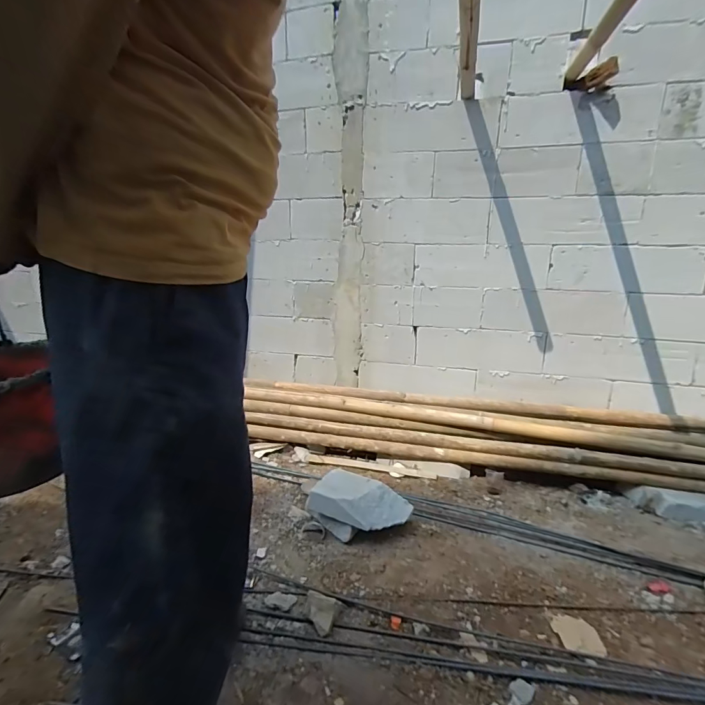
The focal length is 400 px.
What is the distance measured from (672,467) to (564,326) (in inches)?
26.96

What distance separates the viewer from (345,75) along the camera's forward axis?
1907 mm

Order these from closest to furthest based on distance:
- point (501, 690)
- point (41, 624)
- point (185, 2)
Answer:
point (185, 2)
point (501, 690)
point (41, 624)

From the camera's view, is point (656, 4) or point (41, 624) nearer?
point (41, 624)

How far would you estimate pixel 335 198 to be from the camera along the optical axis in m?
2.019

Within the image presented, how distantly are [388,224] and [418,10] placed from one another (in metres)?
0.935

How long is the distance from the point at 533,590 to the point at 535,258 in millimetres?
1327

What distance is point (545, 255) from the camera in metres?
1.811

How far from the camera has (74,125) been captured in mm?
423

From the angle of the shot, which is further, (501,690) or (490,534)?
(490,534)

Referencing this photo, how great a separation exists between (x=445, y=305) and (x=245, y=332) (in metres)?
1.553

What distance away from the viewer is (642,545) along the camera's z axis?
1.392 metres

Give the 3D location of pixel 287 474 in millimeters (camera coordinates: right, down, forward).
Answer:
(-287, 536, 1759)

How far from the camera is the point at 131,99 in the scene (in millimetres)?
409

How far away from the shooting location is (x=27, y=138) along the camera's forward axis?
40.3 centimetres

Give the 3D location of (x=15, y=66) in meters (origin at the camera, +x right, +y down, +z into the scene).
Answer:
(-0.315, -0.269, 0.362)

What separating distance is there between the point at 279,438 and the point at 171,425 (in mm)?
1495

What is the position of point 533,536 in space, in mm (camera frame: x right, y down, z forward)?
(624, 631, 1400)

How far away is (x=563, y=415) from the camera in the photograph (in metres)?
1.860

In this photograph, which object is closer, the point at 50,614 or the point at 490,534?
the point at 50,614

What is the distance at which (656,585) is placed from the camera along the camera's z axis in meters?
1.225

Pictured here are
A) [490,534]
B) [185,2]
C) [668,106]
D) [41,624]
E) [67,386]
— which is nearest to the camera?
[185,2]

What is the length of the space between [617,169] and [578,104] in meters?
0.320
